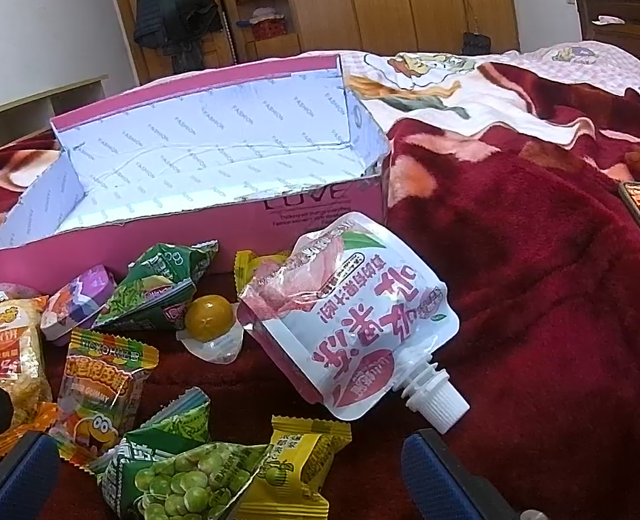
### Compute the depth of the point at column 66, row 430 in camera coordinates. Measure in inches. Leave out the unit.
5.5

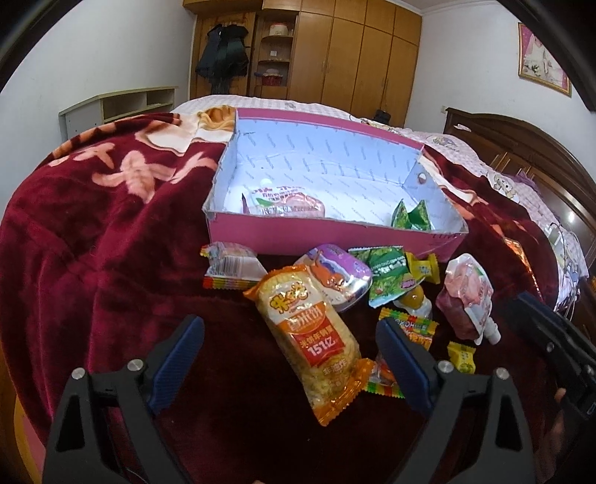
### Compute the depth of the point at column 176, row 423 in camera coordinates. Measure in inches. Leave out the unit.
3.7

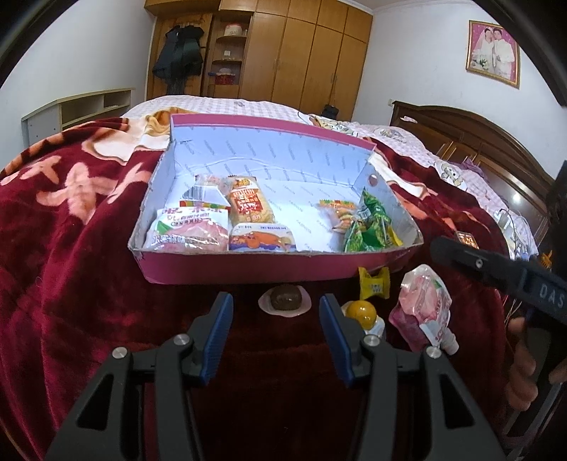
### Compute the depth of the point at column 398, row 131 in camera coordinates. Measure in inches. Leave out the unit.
51.5

